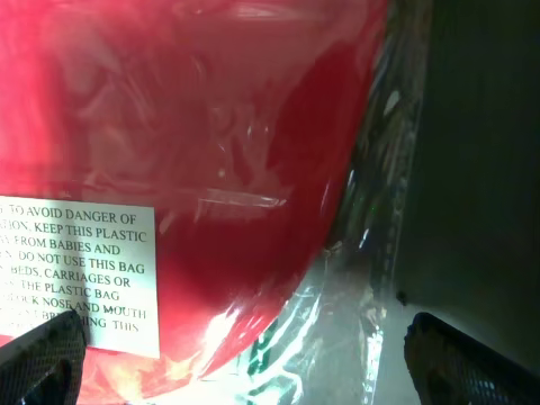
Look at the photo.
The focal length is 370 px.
Operator: distance from camera to the surface at (367, 178) in cm? Answer in JSON.
Robot: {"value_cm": 10.4}
Operator: Camera distance of the surface at (70, 318) in cm? Answer in JSON.
Robot: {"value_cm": 8.7}
Operator: The surface at (487, 367) further away than the surface at (194, 197)? Answer in JSON.
Robot: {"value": false}
Operator: Tell me how far into the scene the surface at (84, 84) sits, measured from the camera. Answer in cm. Answer in JSON.
Robot: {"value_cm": 9.2}
Operator: Is the surface at (243, 279) farther from the camera than the surface at (452, 387)? Answer in JSON.
Robot: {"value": true}
Operator: Give an estimate of the distance between the surface at (367, 178) and the surface at (487, 367). Answer in cm. Answer in JSON.
Robot: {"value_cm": 5.2}
